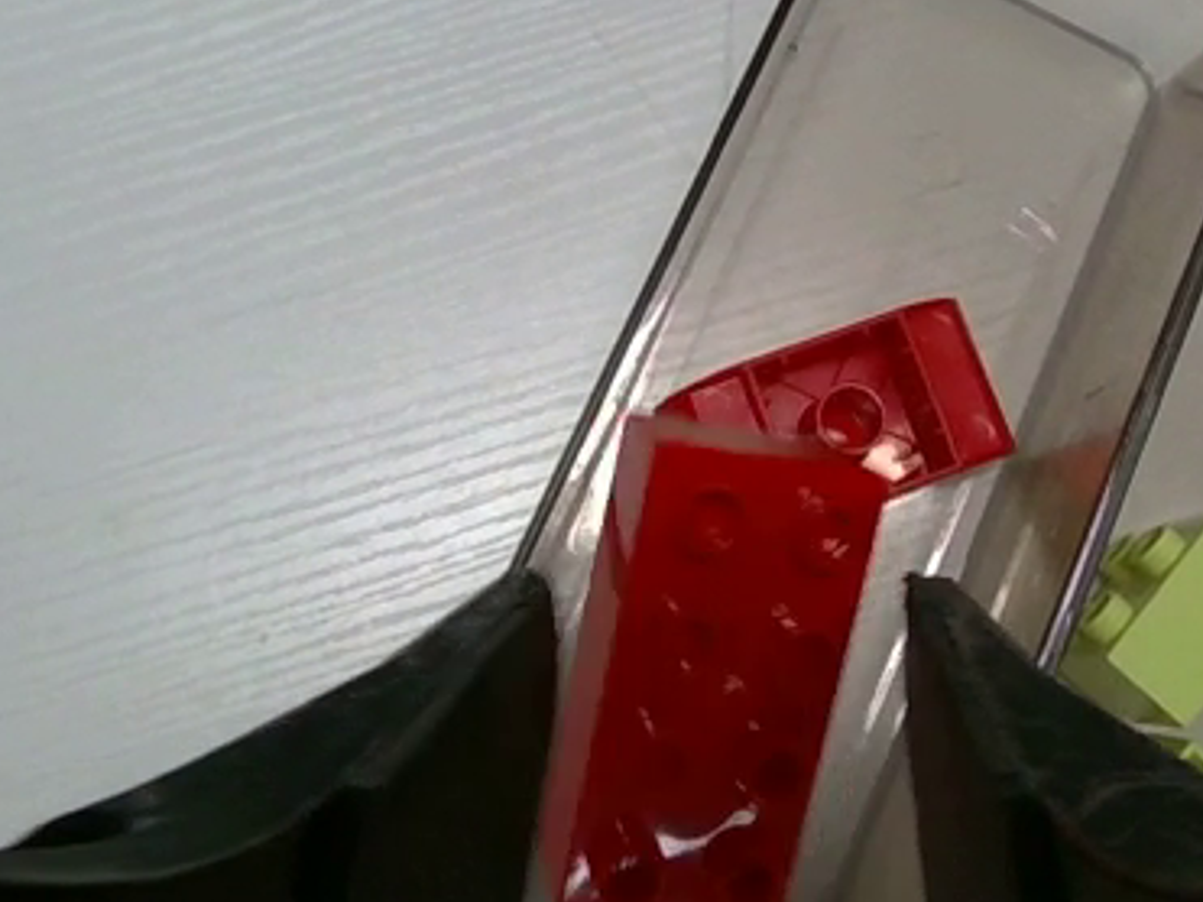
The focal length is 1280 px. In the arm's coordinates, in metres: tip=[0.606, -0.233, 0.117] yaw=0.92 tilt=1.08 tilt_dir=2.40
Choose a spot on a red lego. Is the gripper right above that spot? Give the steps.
Red lego: at (737, 536)
Where the gripper would land: (716, 609)
Gap right in the picture: about 0.003 m
Gap up in the picture: about 0.010 m
Picture right, in the arm's axes = (cos(yaw), sin(yaw)) = (cos(0.92), sin(0.92)) = (0.606, 0.796)
Picture up, in the arm's axes = (-sin(yaw), cos(yaw)) = (-0.796, 0.606)
Move = gap right * picture right + gap up * picture up = 0.003 * (0.606, 0.796) + 0.010 * (-0.796, 0.606) = (-0.006, 0.008) m
Goal = tip + move = (0.606, -0.233) + (-0.006, 0.008) = (0.600, -0.225) m
Length of the move = sqrt((-0.006)^2 + 0.008^2) = 0.010 m
Lined up (within 0.02 m)? 0.010 < 0.02, so yes
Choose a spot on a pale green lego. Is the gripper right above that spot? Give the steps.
Pale green lego: at (1181, 608)
Where the gripper would land: (716, 609)
Gap right in the picture: about 0.088 m
Gap up in the picture: about 0.005 m
Picture right, in the arm's axes = (cos(yaw), sin(yaw)) = (cos(0.92), sin(0.92)) = (0.606, 0.796)
Picture up, in the arm's axes = (-sin(yaw), cos(yaw)) = (-0.796, 0.606)
Move = gap right * picture right + gap up * picture up = 0.088 * (0.606, 0.796) + 0.005 * (-0.796, 0.606) = (0.049, 0.073) m
Goal = tip + move = (0.606, -0.233) + (0.049, 0.073) = (0.655, -0.160) m
Length of the move = sqrt(0.049^2 + 0.073^2) = 0.088 m
Lined up (within 0.02 m)? 0.088 >= 0.02, so no
